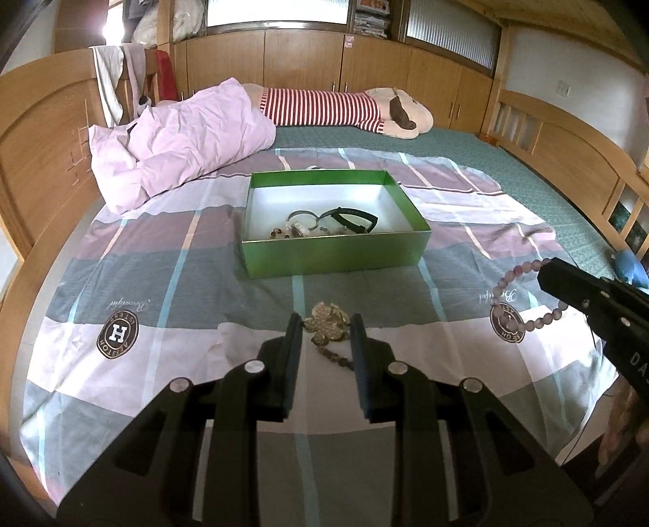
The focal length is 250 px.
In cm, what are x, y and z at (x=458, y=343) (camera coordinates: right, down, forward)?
(18.5, 11.9, 29.6)

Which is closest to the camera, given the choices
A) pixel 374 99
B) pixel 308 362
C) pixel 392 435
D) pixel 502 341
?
pixel 392 435

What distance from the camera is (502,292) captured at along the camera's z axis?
14.17 inches

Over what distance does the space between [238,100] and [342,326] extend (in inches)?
30.13

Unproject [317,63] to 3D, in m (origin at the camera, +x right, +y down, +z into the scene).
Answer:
(-0.036, -0.946, 0.946)

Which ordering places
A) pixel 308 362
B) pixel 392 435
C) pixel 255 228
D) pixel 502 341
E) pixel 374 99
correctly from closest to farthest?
pixel 392 435 < pixel 308 362 < pixel 502 341 < pixel 255 228 < pixel 374 99

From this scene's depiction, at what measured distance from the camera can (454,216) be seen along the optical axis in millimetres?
525

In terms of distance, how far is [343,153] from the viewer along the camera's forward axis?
719 mm

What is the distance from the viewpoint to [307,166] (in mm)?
632

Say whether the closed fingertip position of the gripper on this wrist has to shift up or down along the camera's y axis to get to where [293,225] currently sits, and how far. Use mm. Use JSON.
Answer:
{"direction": "up", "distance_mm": 86}

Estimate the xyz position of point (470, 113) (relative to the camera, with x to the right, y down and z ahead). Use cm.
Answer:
(96.2, -94.9, 123.8)

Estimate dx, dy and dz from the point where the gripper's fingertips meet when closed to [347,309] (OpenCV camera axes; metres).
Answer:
(0.031, 0.035, 0.199)

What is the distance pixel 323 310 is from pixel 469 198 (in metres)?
0.659

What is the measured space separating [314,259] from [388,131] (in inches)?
32.62

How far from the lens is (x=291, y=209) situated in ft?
1.572

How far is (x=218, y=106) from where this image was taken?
58.3cm

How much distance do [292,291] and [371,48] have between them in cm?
128.0

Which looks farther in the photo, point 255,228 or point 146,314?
point 255,228

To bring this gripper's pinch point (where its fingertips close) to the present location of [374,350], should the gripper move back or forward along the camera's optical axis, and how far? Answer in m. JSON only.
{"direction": "back", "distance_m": 0.041}

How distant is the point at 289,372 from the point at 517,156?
5.618ft

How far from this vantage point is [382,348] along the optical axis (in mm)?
91

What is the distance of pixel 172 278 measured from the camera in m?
0.338

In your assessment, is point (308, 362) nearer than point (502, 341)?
Yes

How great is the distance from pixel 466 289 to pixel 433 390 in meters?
0.364

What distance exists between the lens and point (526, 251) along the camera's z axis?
45.3 centimetres

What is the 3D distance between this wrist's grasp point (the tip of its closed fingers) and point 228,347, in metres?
0.199

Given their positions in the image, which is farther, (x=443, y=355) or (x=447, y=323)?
(x=447, y=323)
